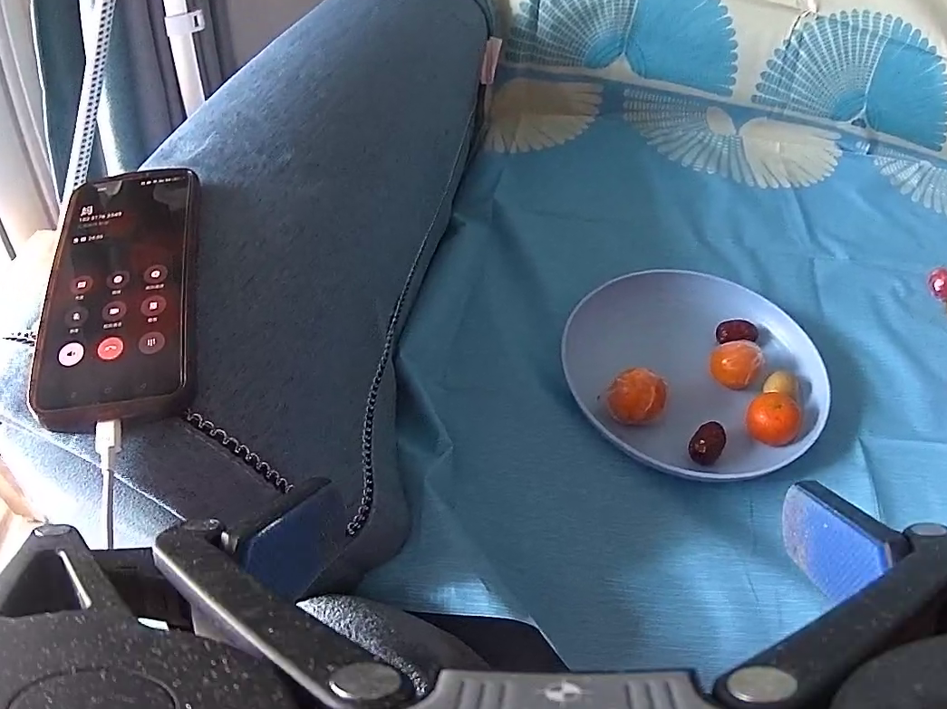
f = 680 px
Q1. Suppose I mirror this picture across its horizontal axis. Would the phone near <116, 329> then appear on the left or right?
A1. left

Q2. Using a camera frame where z increases straight out from the lens, is the z value of the small orange fruit near <770, 419> larger than that of the phone?
A2. yes

Q3. Would the phone appear on the right or left if this photo were shown unmirrored?
A3. left

